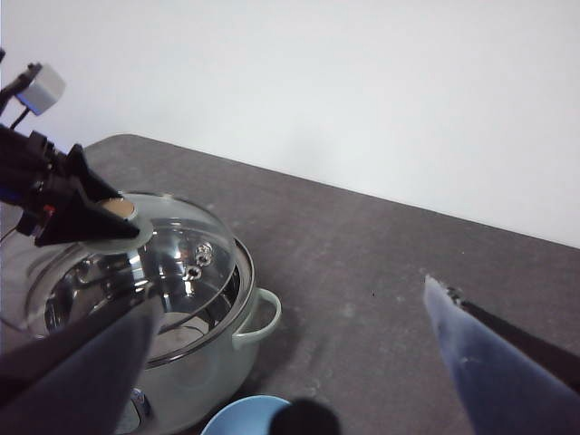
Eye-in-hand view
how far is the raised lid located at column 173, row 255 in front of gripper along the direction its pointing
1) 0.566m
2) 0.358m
2)

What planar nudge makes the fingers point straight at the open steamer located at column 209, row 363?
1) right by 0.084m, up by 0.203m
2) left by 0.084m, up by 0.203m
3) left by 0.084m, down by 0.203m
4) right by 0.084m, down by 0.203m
3)

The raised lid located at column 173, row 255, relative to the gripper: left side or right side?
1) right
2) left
2)

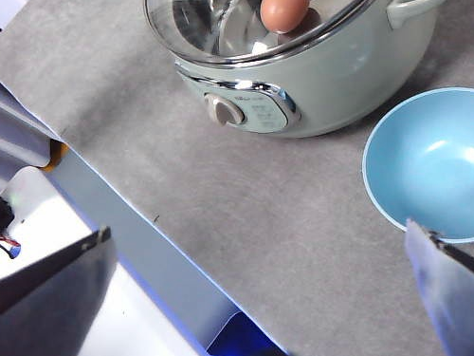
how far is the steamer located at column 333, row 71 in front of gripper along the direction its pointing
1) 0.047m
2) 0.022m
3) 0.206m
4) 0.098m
3)

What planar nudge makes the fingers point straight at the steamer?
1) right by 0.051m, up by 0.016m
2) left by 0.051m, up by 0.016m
1)

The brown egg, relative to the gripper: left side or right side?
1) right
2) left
1)

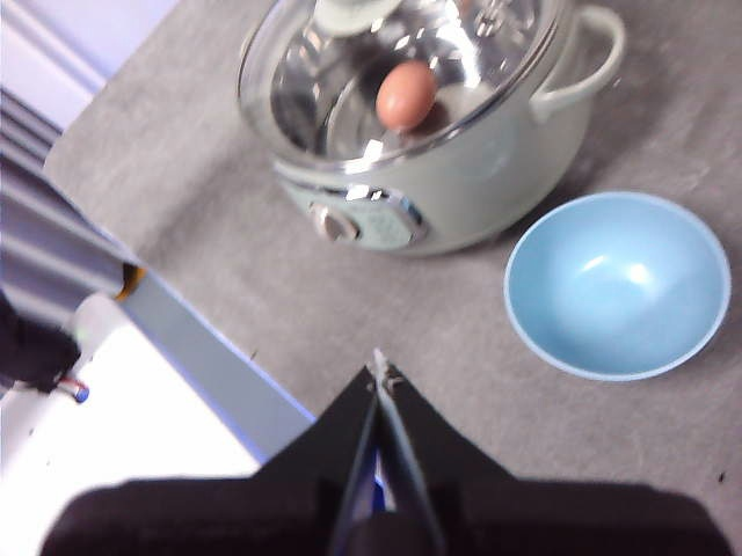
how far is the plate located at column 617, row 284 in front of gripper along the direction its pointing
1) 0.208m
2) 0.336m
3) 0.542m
1)

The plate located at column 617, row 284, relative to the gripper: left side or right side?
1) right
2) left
1)

